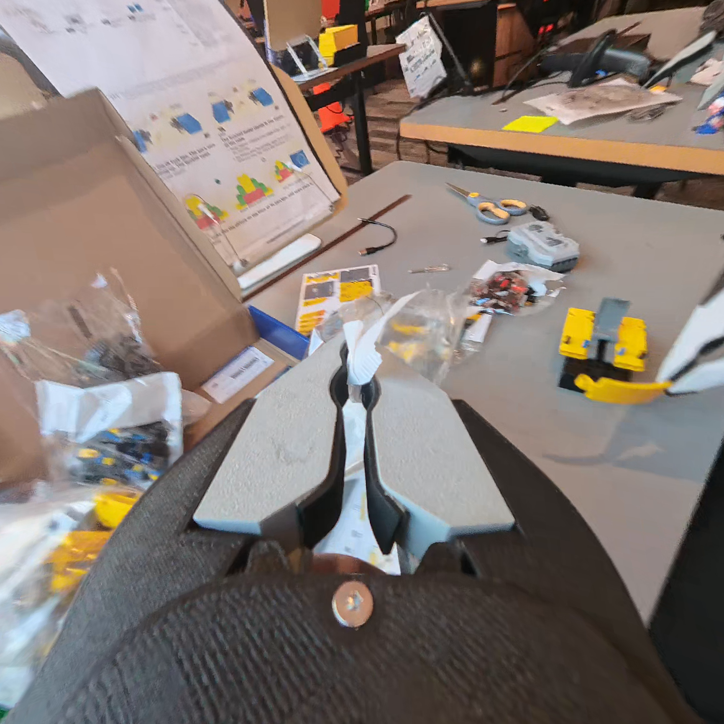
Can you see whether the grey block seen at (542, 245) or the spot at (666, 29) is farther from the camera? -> spot at (666, 29)
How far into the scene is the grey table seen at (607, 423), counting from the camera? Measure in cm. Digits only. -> 33.3
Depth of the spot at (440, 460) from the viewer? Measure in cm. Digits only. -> 7.7
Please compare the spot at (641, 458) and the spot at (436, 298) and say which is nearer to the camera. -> spot at (436, 298)
